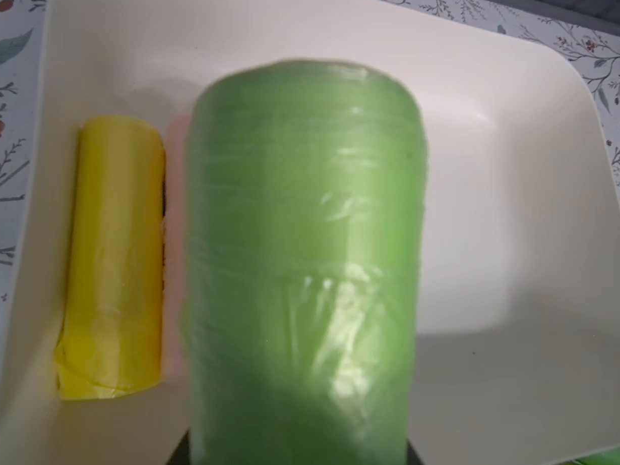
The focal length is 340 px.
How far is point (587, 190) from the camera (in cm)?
25.7
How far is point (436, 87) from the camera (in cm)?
28.9
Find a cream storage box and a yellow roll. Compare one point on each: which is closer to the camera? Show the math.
Cream storage box: pixel (541, 73), depth: about 26.8 cm
Yellow roll: pixel (114, 257), depth: about 16.2 cm
Compare the depths: 16.2 < 26.8
Closer to the camera: yellow roll
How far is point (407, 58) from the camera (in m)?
0.256
